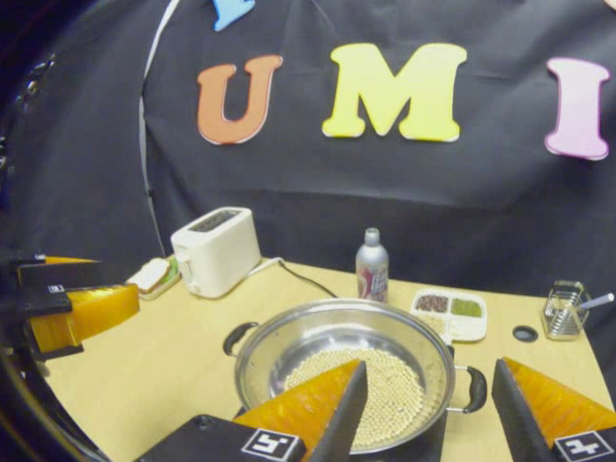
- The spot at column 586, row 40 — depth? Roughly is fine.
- 14 inches
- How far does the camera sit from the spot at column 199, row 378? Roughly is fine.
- 18 inches
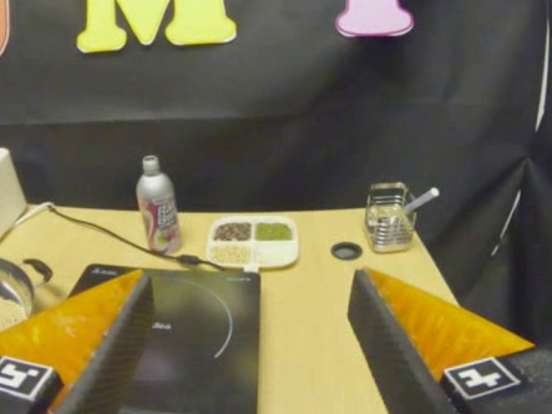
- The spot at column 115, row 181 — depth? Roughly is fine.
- 30 inches
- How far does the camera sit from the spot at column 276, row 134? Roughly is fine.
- 29 inches
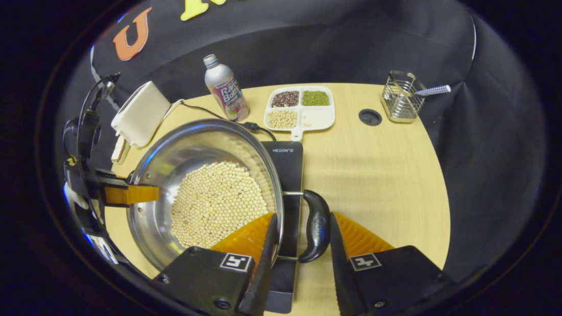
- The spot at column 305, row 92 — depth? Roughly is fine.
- 14 inches
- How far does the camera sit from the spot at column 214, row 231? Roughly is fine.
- 8 inches
